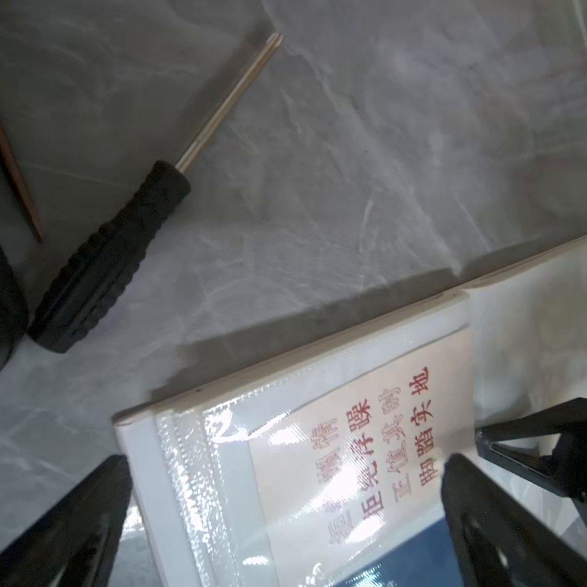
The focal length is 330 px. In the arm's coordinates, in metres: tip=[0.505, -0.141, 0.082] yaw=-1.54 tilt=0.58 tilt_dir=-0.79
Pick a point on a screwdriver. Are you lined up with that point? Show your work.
Screwdriver: at (85, 290)
Going straight down, the gripper lands at: (224, 397)
Offset right in the picture ≈ -0.051 m
Offset up in the picture ≈ 0.050 m
Picture right, in the arm's axes = (cos(yaw), sin(yaw)) = (cos(-1.54), sin(-1.54)) = (0.031, -1.000)
Picture up, in the arm's axes = (-sin(yaw), cos(yaw)) = (1.000, 0.031)
Move = offset right × picture right + offset up × picture up = -0.051 × (0.031, -1.000) + 0.050 × (1.000, 0.031) = (0.048, 0.053) m
Target = tip + move = (0.505, -0.141) + (0.048, 0.053) = (0.553, -0.088) m
Distance to move = √(0.048² + 0.053²) = 0.072 m
Lined up (within 0.02 m)? 0.072 ≥ 0.02, so no
